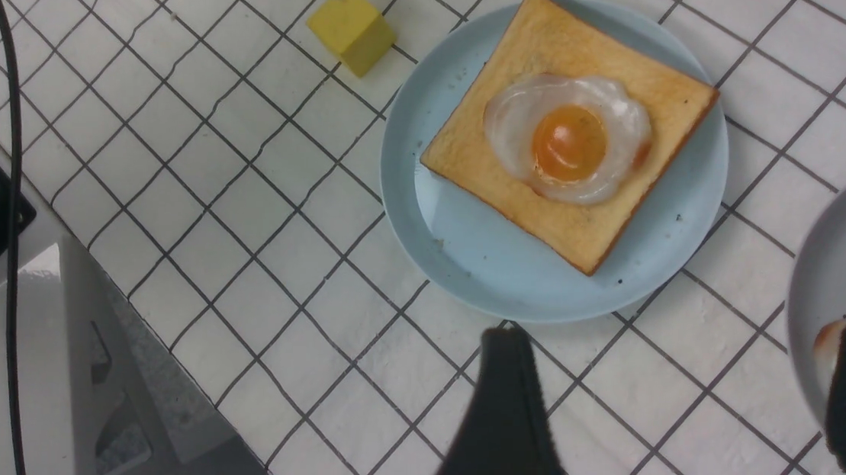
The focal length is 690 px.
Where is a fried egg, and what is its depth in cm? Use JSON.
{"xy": [568, 139], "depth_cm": 36.4}
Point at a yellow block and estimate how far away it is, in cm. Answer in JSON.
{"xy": [352, 31], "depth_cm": 42.2}
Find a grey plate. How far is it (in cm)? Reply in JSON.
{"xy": [841, 245], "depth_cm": 34.0}
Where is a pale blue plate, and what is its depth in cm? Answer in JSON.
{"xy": [482, 268], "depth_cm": 39.2}
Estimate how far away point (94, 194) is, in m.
0.49
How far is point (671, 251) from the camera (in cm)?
35.9
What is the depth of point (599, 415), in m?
0.35
